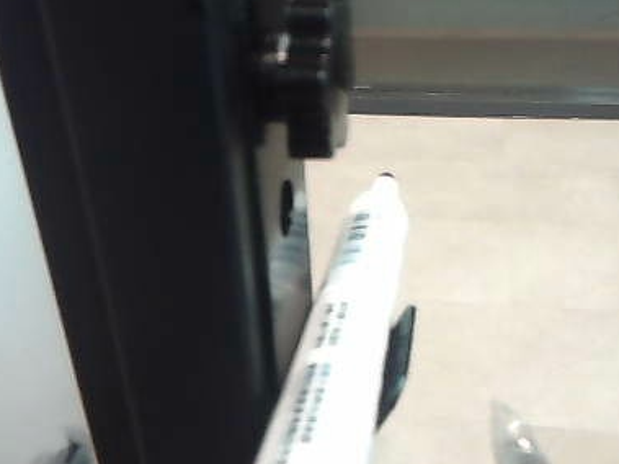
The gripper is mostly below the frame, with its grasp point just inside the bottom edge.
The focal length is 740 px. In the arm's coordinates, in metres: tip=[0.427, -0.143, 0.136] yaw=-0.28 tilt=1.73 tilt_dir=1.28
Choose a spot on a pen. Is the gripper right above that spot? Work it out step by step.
Pen: at (332, 386)
Spot straight below the gripper: (296, 457)
Gap right in the image ≈ 0.003 m
Gap up in the image ≈ 0.013 m
Image right, in the arm's axes = (cos(yaw), sin(yaw)) = (cos(-0.28), sin(-0.28)) = (0.961, -0.276)
Image up, in the arm's axes = (-sin(yaw), cos(yaw)) = (0.276, 0.961)
Move = gap right * image right + gap up * image up = 0.003 * (0.961, -0.276) + 0.013 * (0.276, 0.961) = (0.006, 0.012) m
New position = tip + move = (0.427, -0.143) + (0.006, 0.012) = (0.433, -0.131) m
Length of the move = sqrt(0.006^2 + 0.012^2) = 0.013 m
Lined up (within 0.02 m)? 0.013 < 0.02, so yes
